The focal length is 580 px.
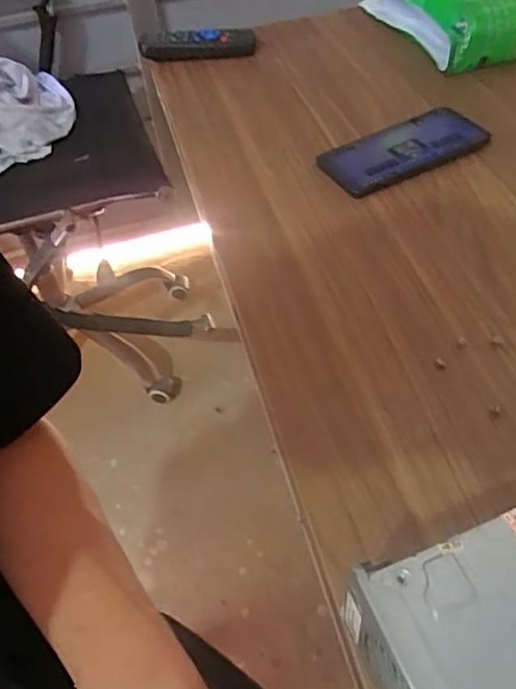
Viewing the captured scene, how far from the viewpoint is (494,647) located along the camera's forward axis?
21.2cm

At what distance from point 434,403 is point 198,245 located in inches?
48.20

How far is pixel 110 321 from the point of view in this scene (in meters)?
1.06

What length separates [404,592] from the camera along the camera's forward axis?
0.23m

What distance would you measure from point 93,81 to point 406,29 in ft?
2.13

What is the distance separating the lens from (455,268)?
452mm

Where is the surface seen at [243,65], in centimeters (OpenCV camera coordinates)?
(-1.7, -33.5, 70.2)

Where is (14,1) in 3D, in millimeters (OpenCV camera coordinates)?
(-437, -615, 1056)

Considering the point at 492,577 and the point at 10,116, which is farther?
the point at 10,116

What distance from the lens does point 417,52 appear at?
0.69 meters

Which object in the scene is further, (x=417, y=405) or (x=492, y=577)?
(x=417, y=405)

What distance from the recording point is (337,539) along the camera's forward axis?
326mm

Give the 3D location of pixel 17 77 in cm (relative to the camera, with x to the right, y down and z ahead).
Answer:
(-43.3, -48.0, 105.7)

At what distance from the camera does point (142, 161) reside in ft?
3.15

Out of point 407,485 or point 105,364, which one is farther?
point 105,364

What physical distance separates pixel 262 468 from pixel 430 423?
81.7cm

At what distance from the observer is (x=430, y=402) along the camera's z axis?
382 mm

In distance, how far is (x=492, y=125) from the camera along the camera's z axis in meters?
0.57

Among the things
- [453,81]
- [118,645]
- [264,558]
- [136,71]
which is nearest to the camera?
[118,645]

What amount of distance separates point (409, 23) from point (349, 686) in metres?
0.94

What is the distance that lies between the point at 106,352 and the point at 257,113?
0.74m

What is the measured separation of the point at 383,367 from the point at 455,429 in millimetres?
65

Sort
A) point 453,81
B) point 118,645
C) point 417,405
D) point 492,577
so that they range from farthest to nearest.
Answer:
point 453,81 > point 417,405 > point 118,645 > point 492,577
